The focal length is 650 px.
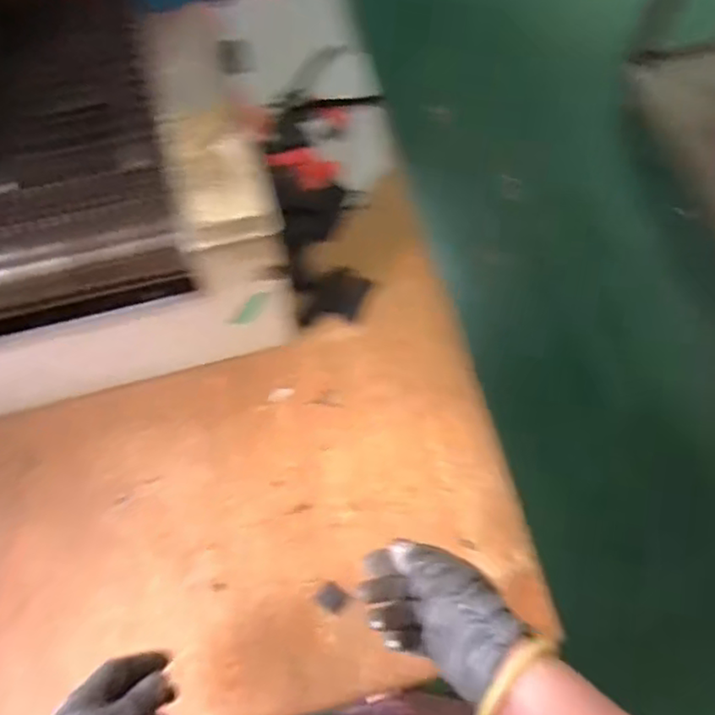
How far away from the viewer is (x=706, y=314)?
5.492 ft

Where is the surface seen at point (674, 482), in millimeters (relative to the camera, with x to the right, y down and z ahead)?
(823, 324, 1694)

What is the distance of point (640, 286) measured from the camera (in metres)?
1.853

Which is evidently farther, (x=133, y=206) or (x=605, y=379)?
(x=605, y=379)

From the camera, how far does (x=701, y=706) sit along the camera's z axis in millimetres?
1506

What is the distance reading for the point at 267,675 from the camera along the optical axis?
0.608m

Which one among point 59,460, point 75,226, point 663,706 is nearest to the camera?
point 75,226

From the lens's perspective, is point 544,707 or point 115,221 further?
point 115,221

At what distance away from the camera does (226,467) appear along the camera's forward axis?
0.692 metres

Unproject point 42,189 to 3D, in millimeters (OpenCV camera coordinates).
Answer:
(-293, -156, 607)

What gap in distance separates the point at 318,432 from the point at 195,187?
0.288 meters

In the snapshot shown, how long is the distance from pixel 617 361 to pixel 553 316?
0.267 m

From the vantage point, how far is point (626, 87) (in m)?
1.815

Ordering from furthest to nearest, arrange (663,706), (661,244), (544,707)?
(661,244)
(663,706)
(544,707)

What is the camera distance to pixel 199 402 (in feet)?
2.397

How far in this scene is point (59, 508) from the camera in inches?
26.55

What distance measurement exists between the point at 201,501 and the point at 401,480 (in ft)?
0.686

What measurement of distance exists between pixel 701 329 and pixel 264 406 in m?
1.386

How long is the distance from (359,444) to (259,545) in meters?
0.146

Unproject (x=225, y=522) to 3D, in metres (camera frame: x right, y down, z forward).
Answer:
(-0.135, 0.168, 0.664)

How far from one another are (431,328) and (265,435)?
0.218 metres

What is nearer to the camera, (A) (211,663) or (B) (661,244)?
(A) (211,663)

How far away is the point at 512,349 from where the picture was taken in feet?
7.115
